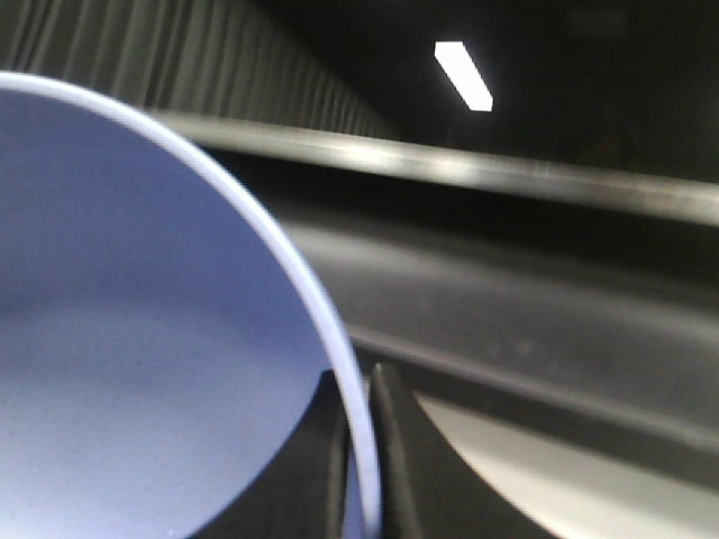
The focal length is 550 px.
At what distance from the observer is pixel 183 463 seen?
0.150 metres

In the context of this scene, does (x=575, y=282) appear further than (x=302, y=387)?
Yes

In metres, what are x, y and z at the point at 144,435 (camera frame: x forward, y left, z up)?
(0.153, 0.061, -0.049)

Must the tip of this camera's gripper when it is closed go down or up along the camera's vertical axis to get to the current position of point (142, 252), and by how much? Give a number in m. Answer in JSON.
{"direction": "up", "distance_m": 0.033}

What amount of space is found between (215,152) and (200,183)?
326mm

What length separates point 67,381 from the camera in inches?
6.13

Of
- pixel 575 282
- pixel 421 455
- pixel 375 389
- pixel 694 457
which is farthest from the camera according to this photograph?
pixel 575 282

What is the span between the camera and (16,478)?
0.152 m

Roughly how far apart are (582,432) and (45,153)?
27.1 centimetres

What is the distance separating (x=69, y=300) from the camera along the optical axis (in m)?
0.153

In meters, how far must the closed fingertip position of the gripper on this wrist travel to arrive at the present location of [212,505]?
0.060

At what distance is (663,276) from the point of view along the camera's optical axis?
0.328m

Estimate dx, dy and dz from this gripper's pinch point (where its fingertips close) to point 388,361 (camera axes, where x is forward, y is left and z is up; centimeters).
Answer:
(21.3, -1.4, -3.0)

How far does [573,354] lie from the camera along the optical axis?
0.320 m

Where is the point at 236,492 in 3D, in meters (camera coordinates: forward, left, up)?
(0.145, 0.033, -0.062)

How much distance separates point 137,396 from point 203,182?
70 millimetres

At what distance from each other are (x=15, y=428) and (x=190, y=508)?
0.179 ft

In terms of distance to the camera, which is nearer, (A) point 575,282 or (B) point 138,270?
(B) point 138,270

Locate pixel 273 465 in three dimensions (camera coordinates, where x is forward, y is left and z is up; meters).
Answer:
(0.078, 0.013, -0.029)

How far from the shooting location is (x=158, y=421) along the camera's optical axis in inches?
6.03

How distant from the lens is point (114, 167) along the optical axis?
12.7cm

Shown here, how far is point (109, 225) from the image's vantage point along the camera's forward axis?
14.2 cm

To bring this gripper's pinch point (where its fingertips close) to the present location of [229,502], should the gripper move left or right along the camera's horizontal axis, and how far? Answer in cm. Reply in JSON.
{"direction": "left", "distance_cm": 3.6}

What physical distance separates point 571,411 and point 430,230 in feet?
0.494

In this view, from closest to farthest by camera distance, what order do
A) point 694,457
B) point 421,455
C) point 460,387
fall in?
point 421,455, point 694,457, point 460,387

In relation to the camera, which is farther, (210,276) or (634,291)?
(634,291)
